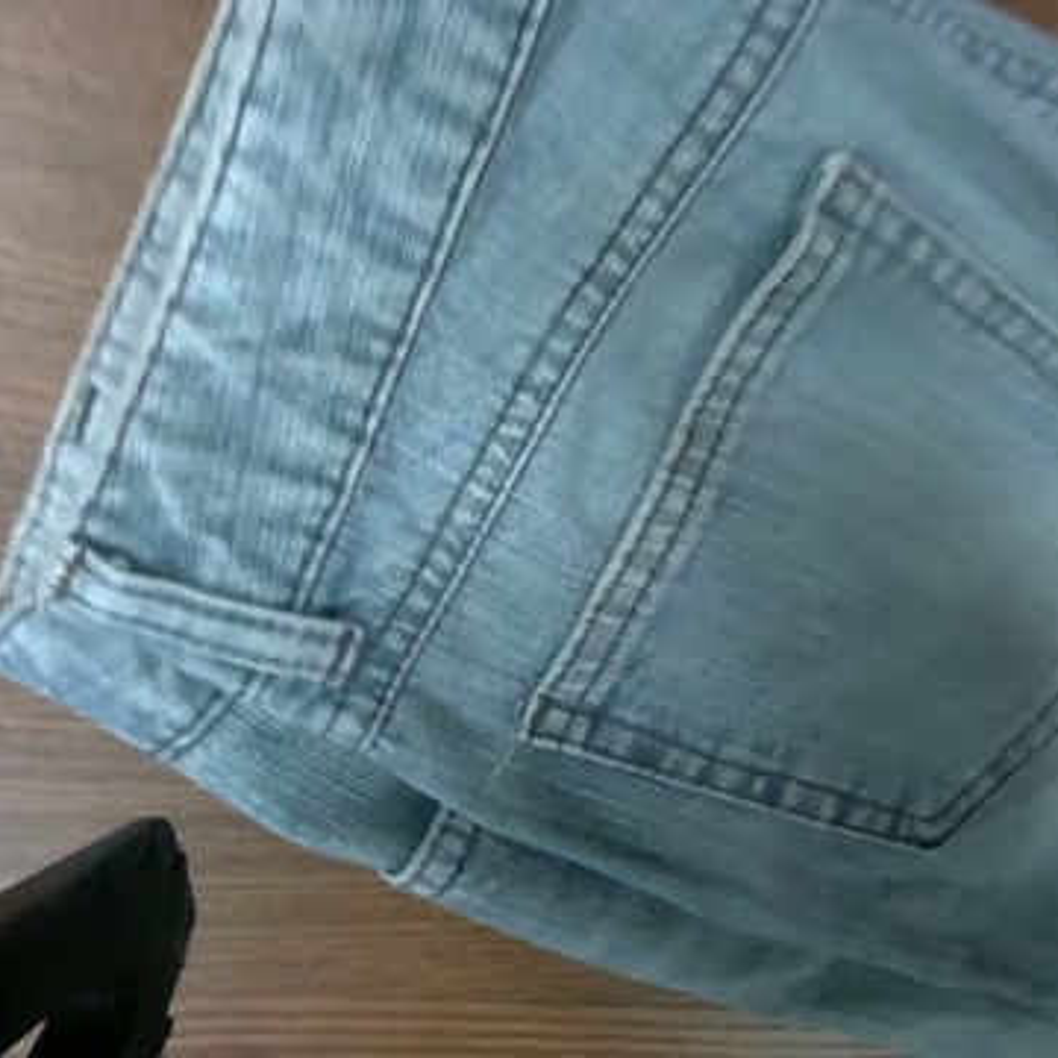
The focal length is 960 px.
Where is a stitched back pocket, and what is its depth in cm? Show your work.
Location: (841, 642)
Edge pixels: (757, 804), (1022, 300)
Size in pixels = √((1022 - 757)² + (804 - 300)²) = 569 px
Actual size ≈ 12.5 cm
Depth = focal length × actual size / size in pixels = 960 × 12.5 / 569 = 21.1 cm
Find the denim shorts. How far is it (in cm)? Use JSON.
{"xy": [789, 480], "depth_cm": 20.4}
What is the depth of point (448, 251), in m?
0.16
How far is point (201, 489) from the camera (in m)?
0.16
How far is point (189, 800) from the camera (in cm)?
20.2
